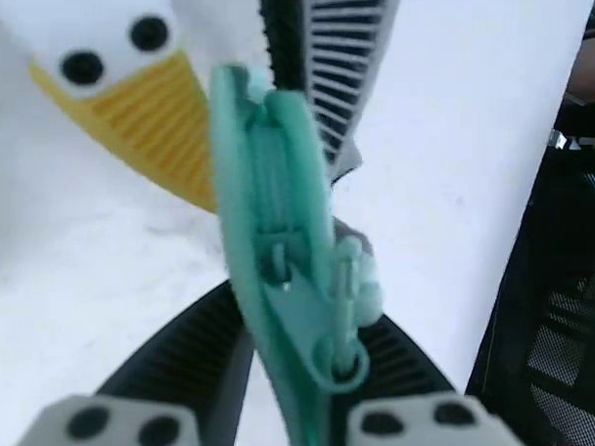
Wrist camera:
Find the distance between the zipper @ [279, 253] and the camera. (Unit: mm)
103 millimeters
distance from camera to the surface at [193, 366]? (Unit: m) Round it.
0.10 meters
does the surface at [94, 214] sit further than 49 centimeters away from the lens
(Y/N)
N
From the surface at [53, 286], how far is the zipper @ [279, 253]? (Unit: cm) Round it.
19 centimeters
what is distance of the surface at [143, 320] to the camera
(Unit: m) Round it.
0.28 meters
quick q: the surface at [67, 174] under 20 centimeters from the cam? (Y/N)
N
